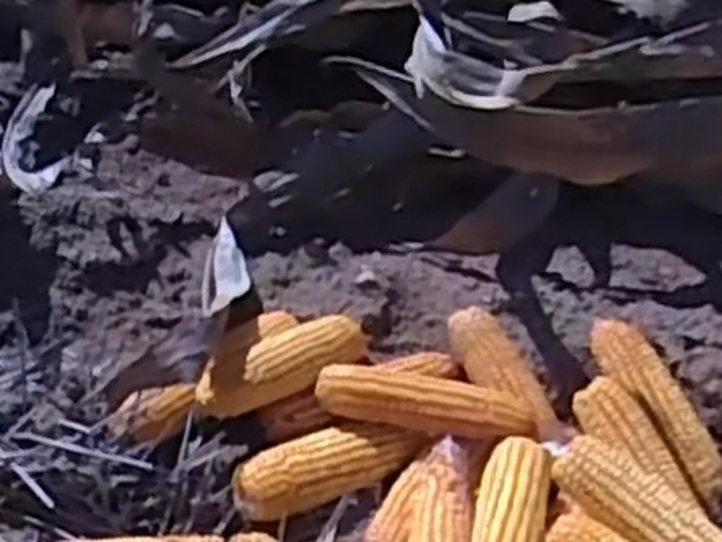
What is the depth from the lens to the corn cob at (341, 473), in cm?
89.7
